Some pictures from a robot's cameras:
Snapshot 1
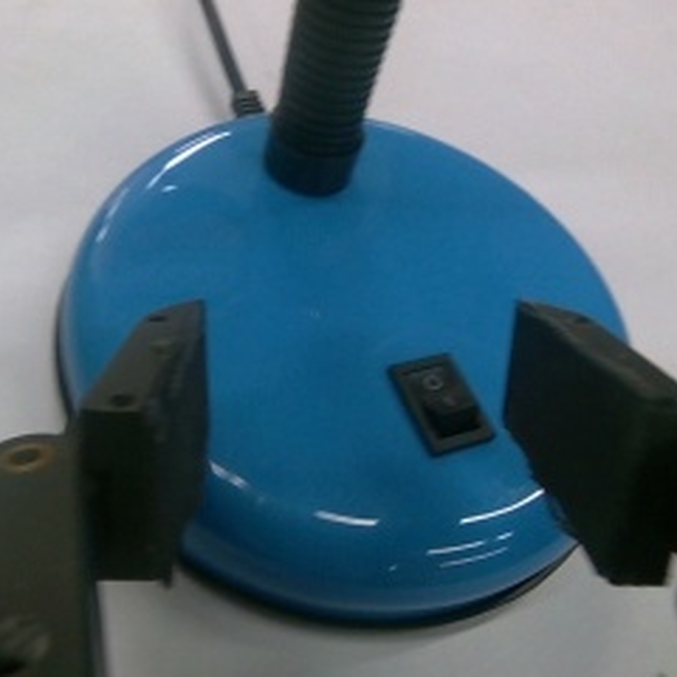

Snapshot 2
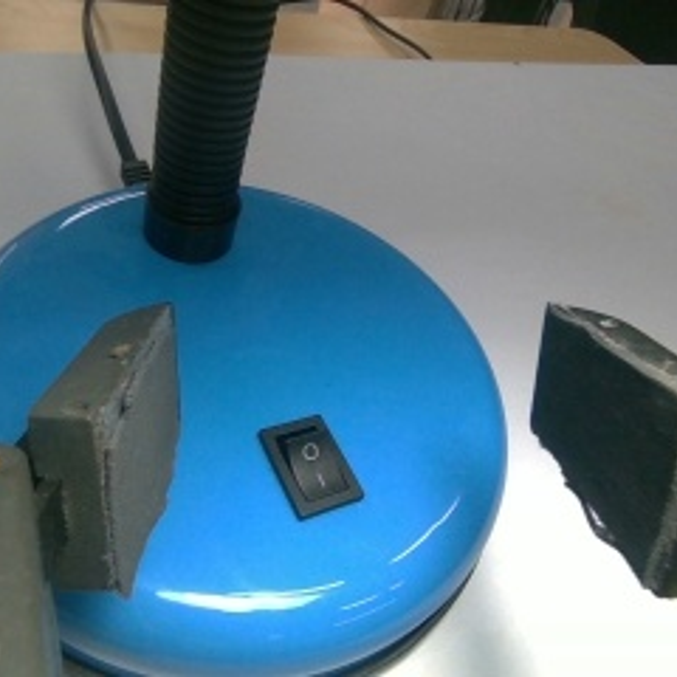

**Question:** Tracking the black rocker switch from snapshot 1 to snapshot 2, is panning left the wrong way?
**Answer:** no

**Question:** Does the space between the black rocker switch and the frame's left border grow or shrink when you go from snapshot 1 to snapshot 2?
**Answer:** shrink

